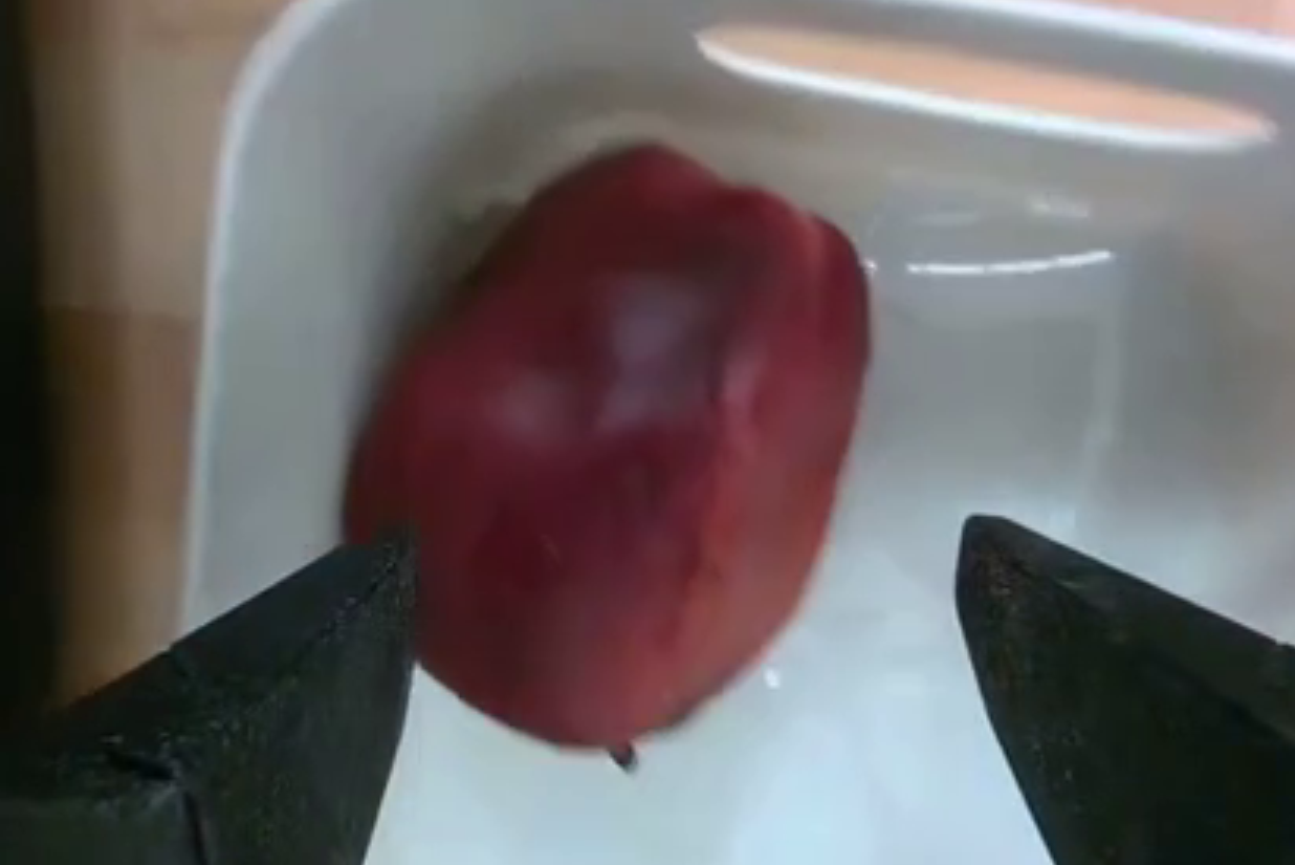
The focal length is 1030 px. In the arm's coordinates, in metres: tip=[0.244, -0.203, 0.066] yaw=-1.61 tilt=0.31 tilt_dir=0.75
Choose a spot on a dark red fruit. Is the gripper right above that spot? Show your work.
Dark red fruit: at (620, 482)
Spot straight below the gripper: (731, 539)
Offset right in the image: about -0.012 m
Offset up in the image: about 0.008 m
Image right, in the arm's axes = (cos(yaw), sin(yaw)) = (cos(-1.61), sin(-1.61)) = (-0.039, -0.999)
Image up, in the arm's axes = (-sin(yaw), cos(yaw)) = (0.999, -0.039)
Move = offset right * image right + offset up * image up = -0.012 * (-0.039, -0.999) + 0.008 * (0.999, -0.039) = (0.008, 0.012) m
New position = tip + move = (0.244, -0.203) + (0.008, 0.012) = (0.252, -0.191) m
Distance to move = sqrt(0.008^2 + 0.012^2) = 0.014 m
Lined up (within 0.02 m)? 0.014 < 0.02, so yes
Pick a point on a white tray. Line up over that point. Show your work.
White tray: at (1252, 470)
Spot straight below the gripper: (731, 539)
Offset right in the image: about 0.077 m
Offset up in the image: about 0.000 m
Image right, in the arm's axes = (cos(yaw), sin(yaw)) = (cos(-1.61), sin(-1.61)) = (-0.039, -0.999)
Image up, in the arm's axes = (-sin(yaw), cos(yaw)) = (0.999, -0.039)
Move = offset right * image right + offset up * image up = 0.077 * (-0.039, -0.999) + 0.000 * (0.999, -0.039) = (-0.003, -0.077) m
New position = tip + move = (0.244, -0.203) + (-0.003, -0.077) = (0.241, -0.280) m
Distance to move = sqrt((-0.003)^2 + (-0.077)^2) = 0.077 m
Lined up before the move (within 0.02 m)? 0.077 >= 0.02, so no
